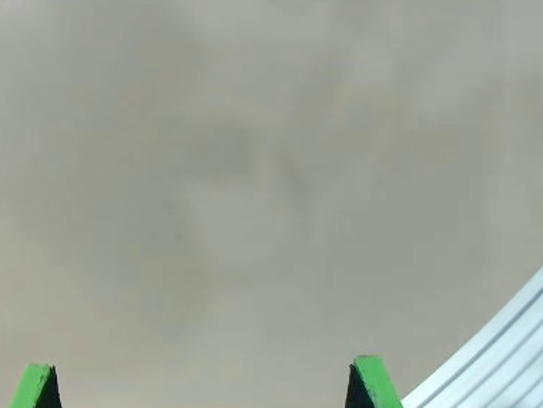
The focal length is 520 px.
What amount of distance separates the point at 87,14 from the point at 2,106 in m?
0.076

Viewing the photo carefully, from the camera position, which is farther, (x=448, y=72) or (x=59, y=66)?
(x=448, y=72)

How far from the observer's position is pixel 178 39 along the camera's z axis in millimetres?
292

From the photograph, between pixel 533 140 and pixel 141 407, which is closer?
pixel 141 407

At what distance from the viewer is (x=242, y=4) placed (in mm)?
296

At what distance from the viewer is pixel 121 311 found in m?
0.300

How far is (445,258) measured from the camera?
1.071 ft

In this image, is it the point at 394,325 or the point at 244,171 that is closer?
the point at 244,171

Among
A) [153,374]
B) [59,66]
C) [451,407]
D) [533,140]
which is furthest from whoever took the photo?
[451,407]

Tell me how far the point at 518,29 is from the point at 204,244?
261mm

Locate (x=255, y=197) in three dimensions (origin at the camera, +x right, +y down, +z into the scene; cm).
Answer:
(-0.9, -0.4, 30.6)

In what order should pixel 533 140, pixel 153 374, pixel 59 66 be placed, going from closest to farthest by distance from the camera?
pixel 59 66, pixel 153 374, pixel 533 140

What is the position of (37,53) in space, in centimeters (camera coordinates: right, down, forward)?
(-13.8, -9.3, 28.1)

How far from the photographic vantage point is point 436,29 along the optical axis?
12.39 inches

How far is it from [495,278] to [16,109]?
0.330 m

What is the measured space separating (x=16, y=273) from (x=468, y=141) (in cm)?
29.9

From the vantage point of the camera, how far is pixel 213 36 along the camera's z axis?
0.968 ft

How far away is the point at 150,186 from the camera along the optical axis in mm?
297

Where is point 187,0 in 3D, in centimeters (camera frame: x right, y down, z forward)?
(-4.8, -12.2, 29.1)

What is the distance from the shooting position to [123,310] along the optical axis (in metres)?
0.300

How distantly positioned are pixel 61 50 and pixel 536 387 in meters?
0.559

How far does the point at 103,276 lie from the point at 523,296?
1.359 ft

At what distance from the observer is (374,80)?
0.311 metres
